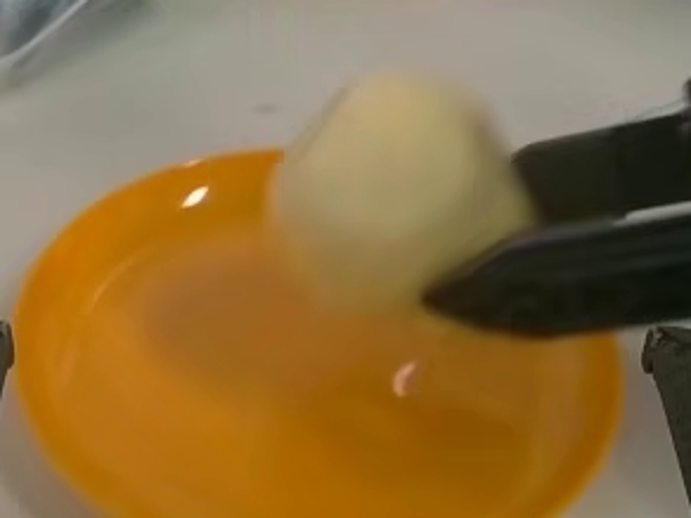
From where this photo was taken, how far away is the spot at (552,275)? (Unit: inches) 9.4
Depth estimate for the spot at (500,488), please. (Unit: inches) 10.7
Distance from camera to the spot at (379,282): does it exceed 5 inches? True or false? true
distance camera the plate at pixel (110,431)
(Unit: inches) 10.8
